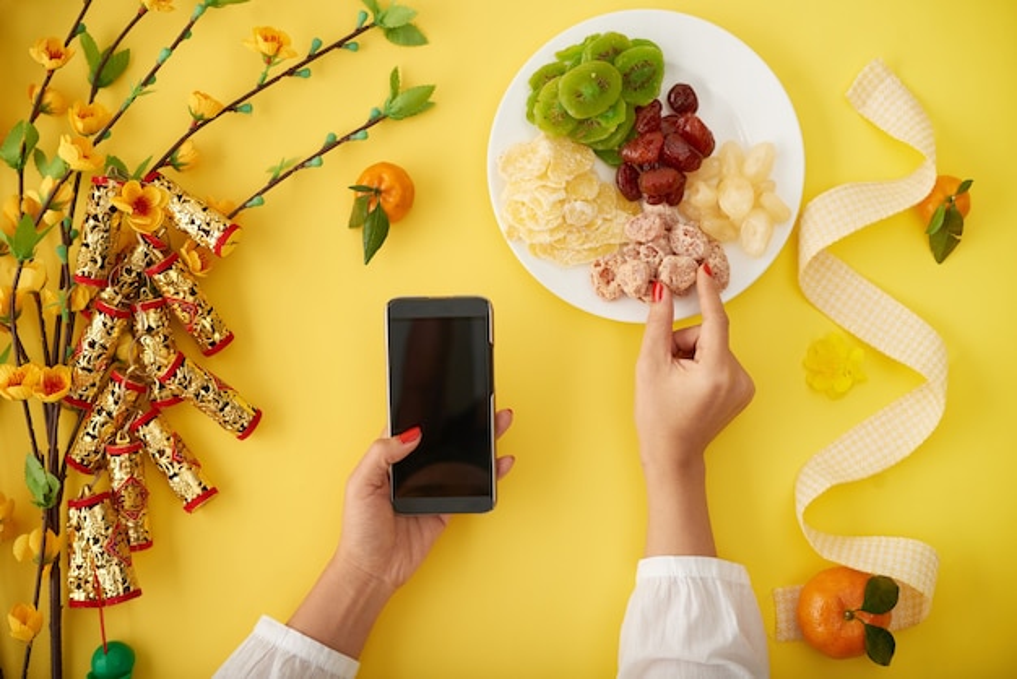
The camera depth at the smartphone is 35.8 inches.
Going straight from the white ceramic plate at pixel <722, 111> to the yellow curled ribbon at pixel <886, 338> covers 8.0 inches.
From where the picture was taken, the mandarin orange at pixel <837, 613> is about 37.0 inches away.
